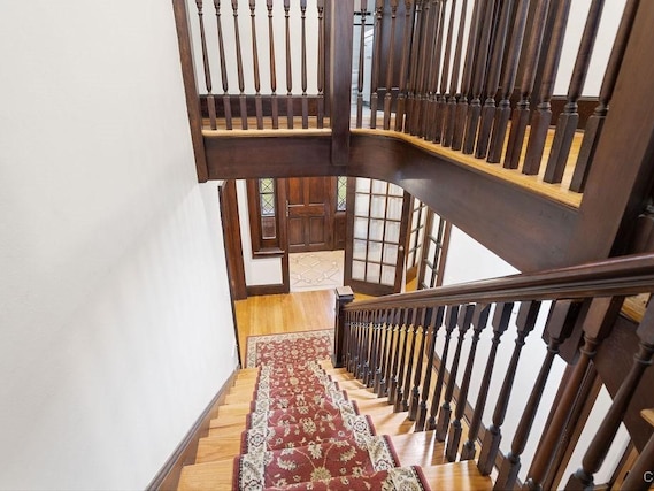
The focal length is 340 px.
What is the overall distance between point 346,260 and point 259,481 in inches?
150

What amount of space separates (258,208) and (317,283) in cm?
162

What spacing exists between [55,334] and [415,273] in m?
4.92

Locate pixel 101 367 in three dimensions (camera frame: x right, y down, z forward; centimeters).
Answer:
(-72, 39, 107)

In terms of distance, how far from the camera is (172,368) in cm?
169

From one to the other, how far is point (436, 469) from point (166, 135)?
188cm

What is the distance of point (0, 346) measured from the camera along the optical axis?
0.70 m

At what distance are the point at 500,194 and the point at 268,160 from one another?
1587mm

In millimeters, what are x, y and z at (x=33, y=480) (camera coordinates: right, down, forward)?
(-704, 563, 799)

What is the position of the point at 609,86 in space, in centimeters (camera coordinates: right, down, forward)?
(65, -37, 79)

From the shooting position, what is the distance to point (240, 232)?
186 inches

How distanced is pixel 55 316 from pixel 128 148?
69 centimetres

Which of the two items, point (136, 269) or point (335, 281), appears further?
point (335, 281)

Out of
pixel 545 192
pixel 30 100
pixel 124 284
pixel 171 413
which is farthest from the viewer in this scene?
pixel 171 413

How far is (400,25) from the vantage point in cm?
362

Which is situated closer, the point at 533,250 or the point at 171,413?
the point at 533,250

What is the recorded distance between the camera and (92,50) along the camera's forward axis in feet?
3.38

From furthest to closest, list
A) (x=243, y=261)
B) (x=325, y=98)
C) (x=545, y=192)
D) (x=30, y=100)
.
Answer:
(x=243, y=261) > (x=325, y=98) > (x=545, y=192) > (x=30, y=100)

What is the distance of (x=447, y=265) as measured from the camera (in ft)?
12.2

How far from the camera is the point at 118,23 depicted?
1209 mm

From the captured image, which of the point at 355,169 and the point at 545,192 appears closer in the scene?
the point at 545,192

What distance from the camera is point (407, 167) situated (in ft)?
6.75

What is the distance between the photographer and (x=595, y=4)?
0.80m
